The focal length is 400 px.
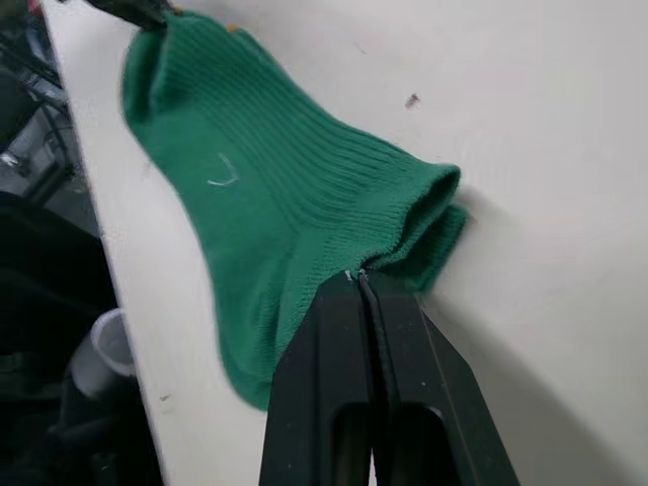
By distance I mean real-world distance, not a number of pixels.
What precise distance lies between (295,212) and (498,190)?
0.072 meters

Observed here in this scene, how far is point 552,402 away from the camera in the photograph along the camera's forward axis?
10.5 cm

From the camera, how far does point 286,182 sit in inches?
6.28

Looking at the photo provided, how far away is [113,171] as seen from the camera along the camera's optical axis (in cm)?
24.1

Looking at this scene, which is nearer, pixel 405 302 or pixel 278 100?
pixel 405 302

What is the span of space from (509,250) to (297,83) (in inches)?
5.11

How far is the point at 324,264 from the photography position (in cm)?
12.3

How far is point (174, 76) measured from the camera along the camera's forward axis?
19.8 cm

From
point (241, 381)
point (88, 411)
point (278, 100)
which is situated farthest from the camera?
point (88, 411)

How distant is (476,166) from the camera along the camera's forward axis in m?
0.136

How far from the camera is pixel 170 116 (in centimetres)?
21.0

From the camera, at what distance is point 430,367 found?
61mm

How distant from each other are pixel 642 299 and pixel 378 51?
139 mm

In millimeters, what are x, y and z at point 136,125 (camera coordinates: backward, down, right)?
(-221, -66, -106)

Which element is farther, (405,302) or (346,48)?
(346,48)

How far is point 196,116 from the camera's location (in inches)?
7.93

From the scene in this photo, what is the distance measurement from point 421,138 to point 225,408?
0.420 feet

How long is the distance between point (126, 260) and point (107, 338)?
0.164 meters

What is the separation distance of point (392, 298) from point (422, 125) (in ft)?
0.327

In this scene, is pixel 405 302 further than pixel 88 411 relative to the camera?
No

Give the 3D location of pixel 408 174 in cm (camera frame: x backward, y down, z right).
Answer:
(-12.3, -2.1, 2.7)

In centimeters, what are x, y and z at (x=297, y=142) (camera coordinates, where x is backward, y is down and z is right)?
(-16.5, -4.1, -1.1)

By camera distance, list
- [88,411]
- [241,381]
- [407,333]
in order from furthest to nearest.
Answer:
[88,411] > [241,381] > [407,333]
